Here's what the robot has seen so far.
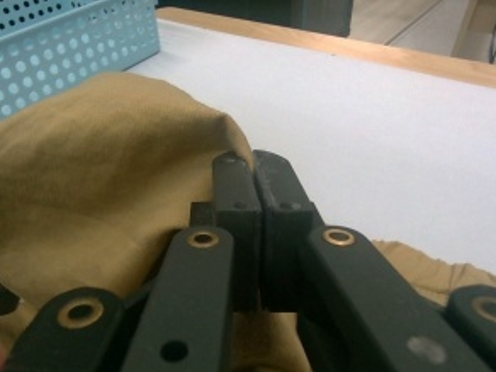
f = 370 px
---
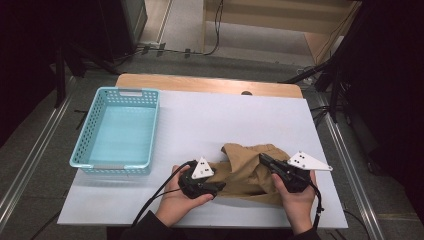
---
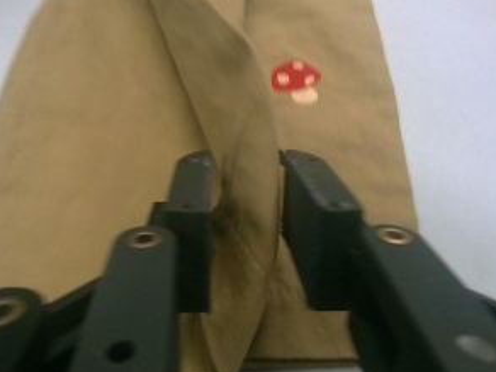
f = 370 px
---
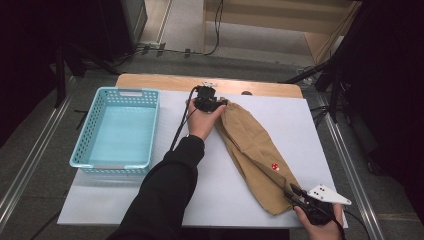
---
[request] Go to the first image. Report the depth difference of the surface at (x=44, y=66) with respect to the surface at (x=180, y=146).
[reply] It's 9.0 in farther away.
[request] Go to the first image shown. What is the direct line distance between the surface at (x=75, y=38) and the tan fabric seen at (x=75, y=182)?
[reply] Approximately 12.3 in.
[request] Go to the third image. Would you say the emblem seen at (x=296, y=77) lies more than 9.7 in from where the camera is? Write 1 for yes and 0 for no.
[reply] 0
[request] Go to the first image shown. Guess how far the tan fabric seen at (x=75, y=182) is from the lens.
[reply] That's 4.6 in.
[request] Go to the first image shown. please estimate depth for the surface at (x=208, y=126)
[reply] 4.6 in, roughly.
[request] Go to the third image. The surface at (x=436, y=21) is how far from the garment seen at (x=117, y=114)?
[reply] Approximately 6.8 in.
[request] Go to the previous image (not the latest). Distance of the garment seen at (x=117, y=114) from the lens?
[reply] Roughly 6.0 in.
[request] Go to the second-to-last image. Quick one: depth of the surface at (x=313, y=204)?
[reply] About 3.1 in.
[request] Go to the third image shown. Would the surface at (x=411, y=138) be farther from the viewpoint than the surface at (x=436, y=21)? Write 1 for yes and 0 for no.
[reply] 0
